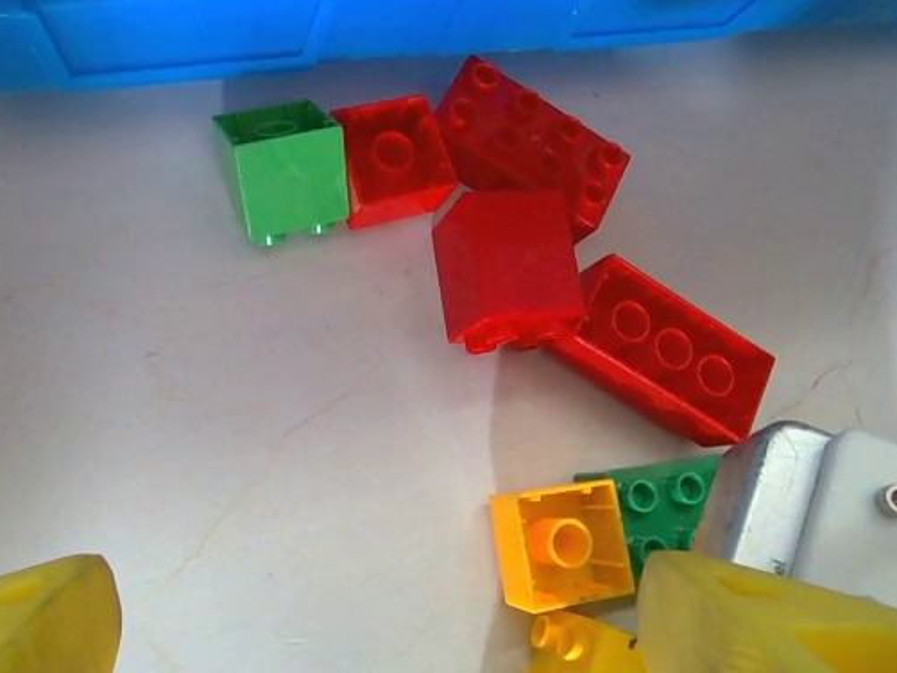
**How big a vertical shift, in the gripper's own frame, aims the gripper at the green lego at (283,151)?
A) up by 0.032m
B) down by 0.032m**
A)

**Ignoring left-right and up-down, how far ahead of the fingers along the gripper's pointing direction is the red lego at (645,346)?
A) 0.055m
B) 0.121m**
B)

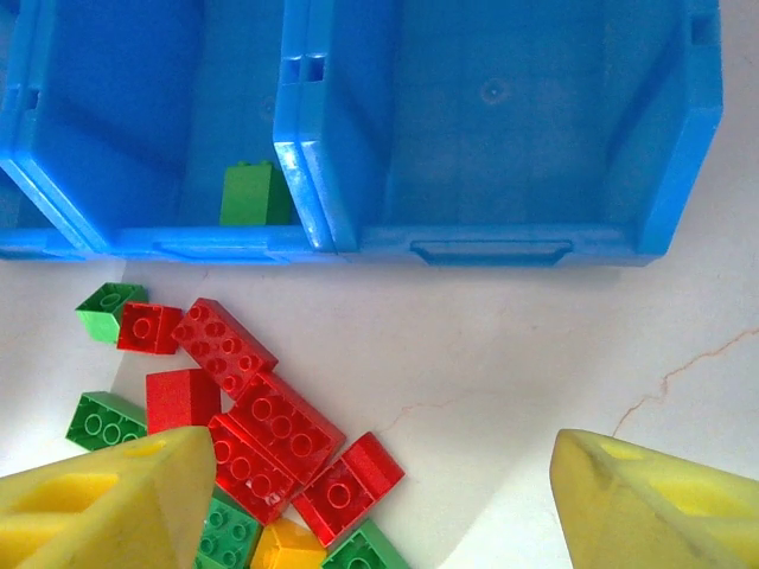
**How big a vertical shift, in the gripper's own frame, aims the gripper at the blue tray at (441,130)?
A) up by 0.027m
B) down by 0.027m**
A)

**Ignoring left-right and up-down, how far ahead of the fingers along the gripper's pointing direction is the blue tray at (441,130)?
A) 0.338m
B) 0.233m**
B)

